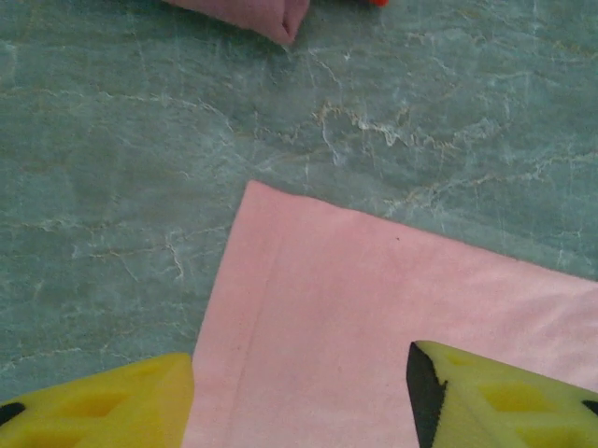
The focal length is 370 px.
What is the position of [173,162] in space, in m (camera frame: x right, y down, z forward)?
(-0.054, -0.028, 0.164)

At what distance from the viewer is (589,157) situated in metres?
0.164

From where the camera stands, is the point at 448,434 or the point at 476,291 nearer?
the point at 448,434

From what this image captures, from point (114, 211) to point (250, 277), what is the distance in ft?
0.223

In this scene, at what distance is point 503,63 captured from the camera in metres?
0.164

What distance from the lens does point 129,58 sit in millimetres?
164

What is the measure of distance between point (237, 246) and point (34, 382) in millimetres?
110

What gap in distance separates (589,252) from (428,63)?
0.112m

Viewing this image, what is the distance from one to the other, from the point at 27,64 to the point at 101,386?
0.161 m

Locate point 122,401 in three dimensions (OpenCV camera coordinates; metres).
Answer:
(-0.031, 0.032, 0.067)

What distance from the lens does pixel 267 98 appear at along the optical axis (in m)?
0.164

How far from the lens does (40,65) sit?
16.4 centimetres

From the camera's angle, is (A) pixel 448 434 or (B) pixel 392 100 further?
(B) pixel 392 100

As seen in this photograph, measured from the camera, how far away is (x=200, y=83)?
0.164 metres

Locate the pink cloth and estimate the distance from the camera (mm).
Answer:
[373, 316], 163 mm

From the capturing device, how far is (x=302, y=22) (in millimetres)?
164

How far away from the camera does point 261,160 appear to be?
6.44 inches
